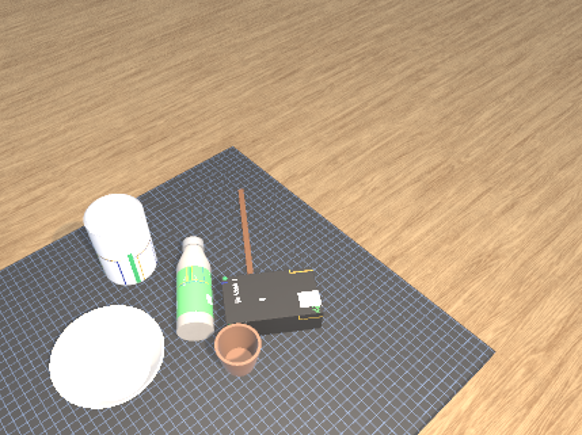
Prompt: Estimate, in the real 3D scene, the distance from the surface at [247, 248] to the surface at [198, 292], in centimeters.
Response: 12.3 cm.

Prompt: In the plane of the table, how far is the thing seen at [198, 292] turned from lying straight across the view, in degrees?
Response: 81°.

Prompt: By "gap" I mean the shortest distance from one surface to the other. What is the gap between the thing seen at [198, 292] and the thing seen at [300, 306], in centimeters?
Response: 1.3 cm.

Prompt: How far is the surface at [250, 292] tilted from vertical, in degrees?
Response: 90°.

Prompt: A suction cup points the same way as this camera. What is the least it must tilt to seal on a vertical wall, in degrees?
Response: 47°.

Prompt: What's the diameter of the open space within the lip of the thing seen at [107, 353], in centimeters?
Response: 12.6 cm.

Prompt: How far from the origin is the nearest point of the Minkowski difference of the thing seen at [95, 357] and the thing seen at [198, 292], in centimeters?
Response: 1.9 cm.

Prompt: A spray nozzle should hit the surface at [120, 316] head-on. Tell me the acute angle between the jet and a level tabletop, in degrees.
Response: 28°.

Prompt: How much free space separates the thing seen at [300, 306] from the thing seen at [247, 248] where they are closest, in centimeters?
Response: 1.8 cm.

